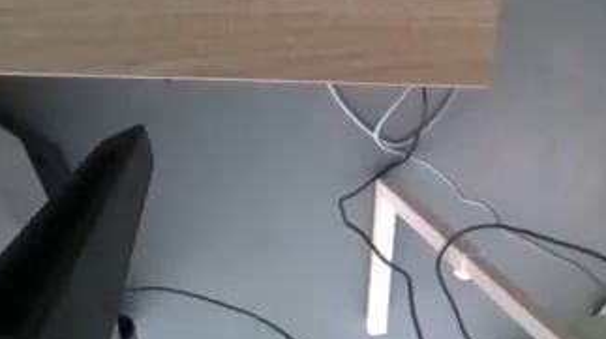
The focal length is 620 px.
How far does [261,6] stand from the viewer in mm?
308

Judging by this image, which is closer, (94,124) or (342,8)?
(342,8)

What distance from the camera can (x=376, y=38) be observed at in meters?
0.330

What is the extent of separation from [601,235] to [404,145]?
544 millimetres

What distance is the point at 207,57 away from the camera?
0.307m

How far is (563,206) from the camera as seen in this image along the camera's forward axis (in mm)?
1284

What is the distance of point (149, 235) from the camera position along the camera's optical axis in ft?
3.637

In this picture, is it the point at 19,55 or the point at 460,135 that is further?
the point at 460,135

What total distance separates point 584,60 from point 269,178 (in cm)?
67.5

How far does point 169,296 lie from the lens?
115.3 centimetres

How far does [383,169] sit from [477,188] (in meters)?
0.205

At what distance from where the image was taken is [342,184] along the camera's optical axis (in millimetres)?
1167

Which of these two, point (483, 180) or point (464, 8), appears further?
point (483, 180)

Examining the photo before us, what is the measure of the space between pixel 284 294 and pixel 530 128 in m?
0.595

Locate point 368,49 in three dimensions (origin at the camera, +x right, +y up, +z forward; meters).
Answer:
(0.036, 0.065, 0.331)

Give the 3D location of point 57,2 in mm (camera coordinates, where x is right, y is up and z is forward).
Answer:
(-111, 76, 285)

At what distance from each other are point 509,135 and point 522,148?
4.5 cm

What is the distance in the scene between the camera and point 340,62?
0.328 metres

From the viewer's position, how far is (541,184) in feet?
4.115

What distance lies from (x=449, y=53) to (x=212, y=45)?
0.443ft

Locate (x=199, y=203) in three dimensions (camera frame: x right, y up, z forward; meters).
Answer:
(-0.182, -0.061, 1.111)
